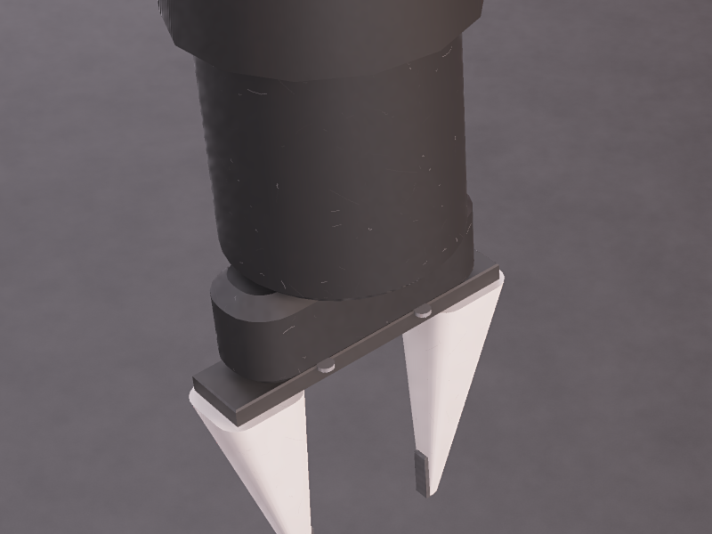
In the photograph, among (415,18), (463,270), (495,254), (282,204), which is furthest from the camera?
(495,254)

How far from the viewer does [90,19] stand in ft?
5.726

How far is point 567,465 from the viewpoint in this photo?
1125mm

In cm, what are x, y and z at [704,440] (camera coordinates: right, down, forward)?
(22.9, 11.4, 114.8)

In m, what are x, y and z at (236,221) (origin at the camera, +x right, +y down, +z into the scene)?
(-0.030, -0.011, 0.435)

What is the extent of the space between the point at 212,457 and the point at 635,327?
33.4cm

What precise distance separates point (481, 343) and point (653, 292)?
0.817 m

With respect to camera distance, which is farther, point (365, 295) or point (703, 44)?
point (703, 44)

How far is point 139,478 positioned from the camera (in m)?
1.114

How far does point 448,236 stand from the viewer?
441 millimetres

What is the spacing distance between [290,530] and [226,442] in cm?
4.6

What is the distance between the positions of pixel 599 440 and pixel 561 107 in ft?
1.633

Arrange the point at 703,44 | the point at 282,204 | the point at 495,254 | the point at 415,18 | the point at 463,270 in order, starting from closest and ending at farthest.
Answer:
the point at 415,18 < the point at 282,204 < the point at 463,270 < the point at 495,254 < the point at 703,44

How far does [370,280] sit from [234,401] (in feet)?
0.174

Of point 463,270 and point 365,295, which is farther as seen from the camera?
point 463,270

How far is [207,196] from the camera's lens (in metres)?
1.432

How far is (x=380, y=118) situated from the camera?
0.406m

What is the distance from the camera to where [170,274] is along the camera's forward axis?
1.327 m

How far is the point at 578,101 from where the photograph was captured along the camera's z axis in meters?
1.584

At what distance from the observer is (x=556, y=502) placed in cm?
109.3

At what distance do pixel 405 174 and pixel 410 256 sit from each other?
25 mm

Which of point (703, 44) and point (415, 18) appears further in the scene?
point (703, 44)

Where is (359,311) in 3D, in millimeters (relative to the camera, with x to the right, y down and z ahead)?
(1, 12, 460)
